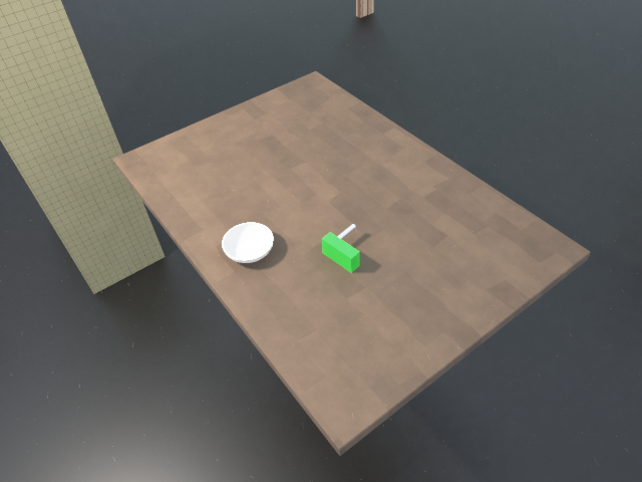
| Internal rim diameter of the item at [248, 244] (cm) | 10.9 |
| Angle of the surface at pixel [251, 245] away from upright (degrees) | 90 |
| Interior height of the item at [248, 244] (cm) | 3.0 |
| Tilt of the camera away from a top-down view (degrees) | 42 |
